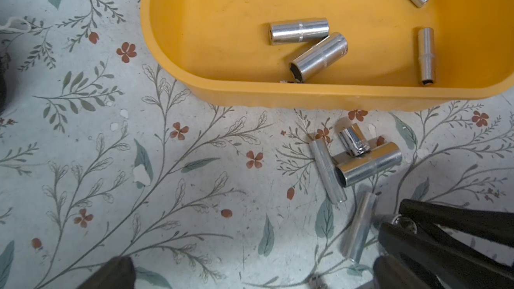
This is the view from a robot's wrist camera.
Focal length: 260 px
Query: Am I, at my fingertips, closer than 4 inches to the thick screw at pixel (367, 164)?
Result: no
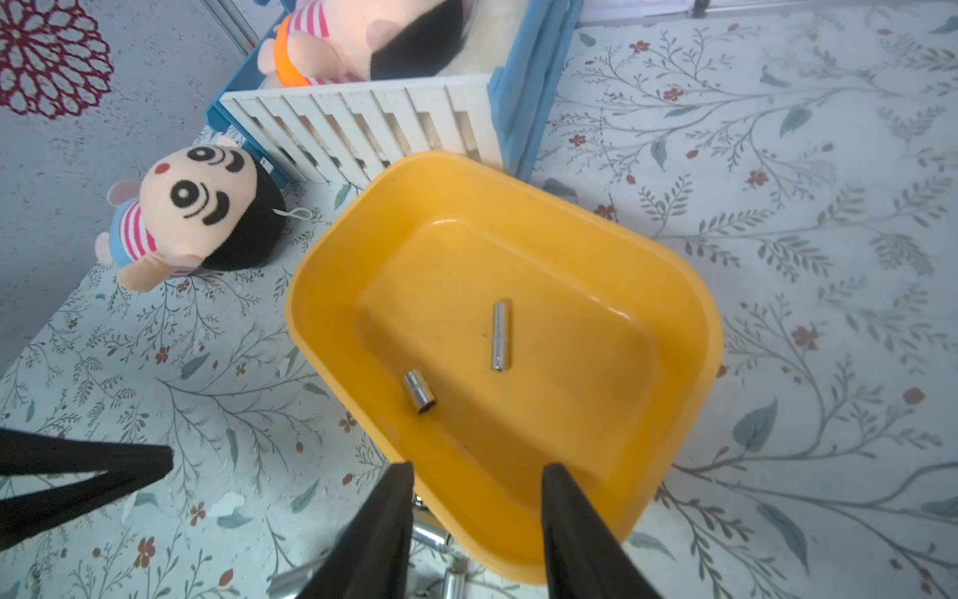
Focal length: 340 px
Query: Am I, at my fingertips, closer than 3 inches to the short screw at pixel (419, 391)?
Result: no
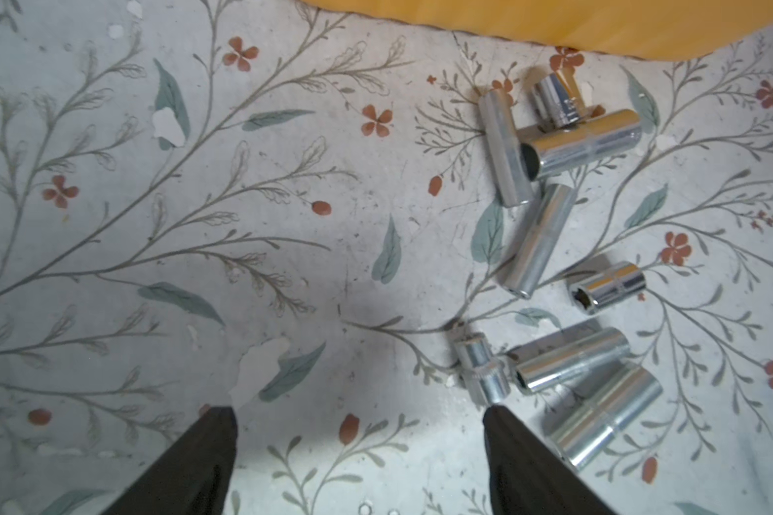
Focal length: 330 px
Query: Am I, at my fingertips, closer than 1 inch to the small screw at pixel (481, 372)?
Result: no
